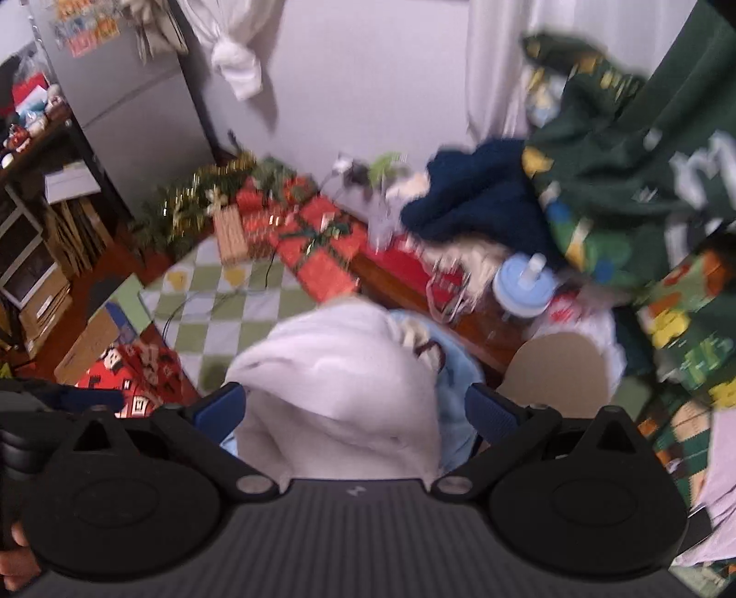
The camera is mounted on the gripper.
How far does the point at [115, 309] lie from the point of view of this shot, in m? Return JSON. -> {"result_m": 1.183}
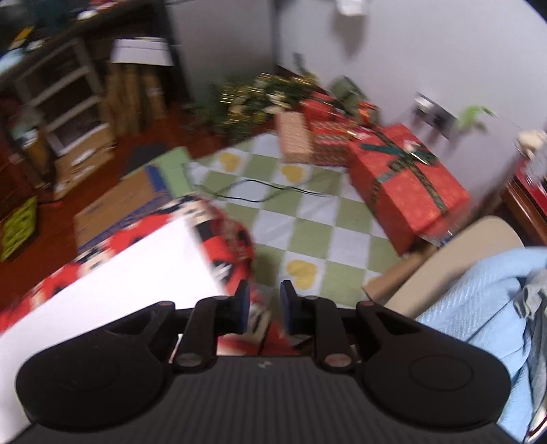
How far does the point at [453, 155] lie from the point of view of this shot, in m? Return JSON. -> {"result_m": 0.722}
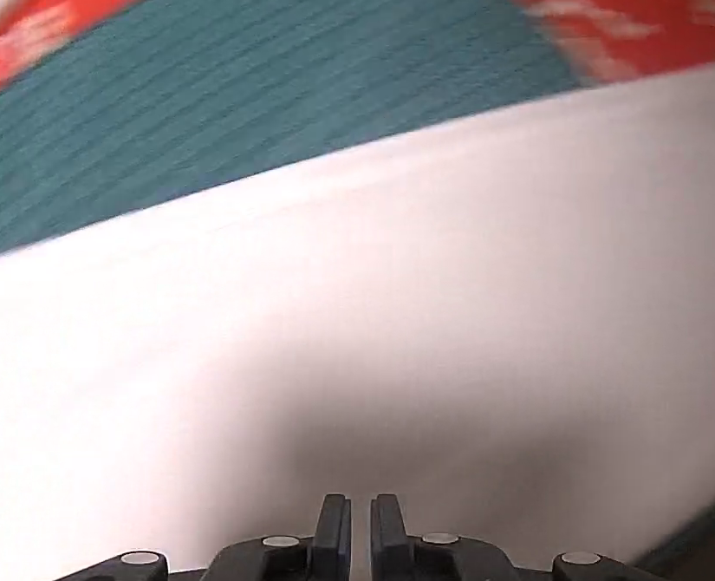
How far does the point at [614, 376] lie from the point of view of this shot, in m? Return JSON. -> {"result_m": 0.181}
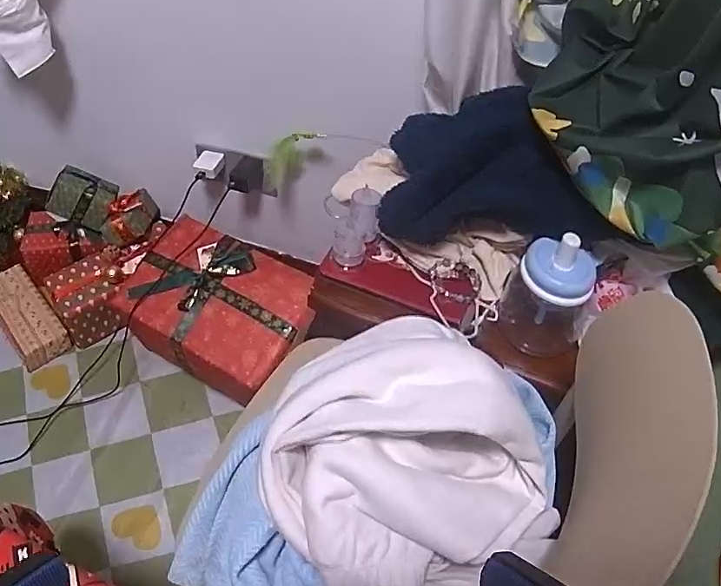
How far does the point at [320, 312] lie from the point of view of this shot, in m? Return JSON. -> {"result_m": 0.842}
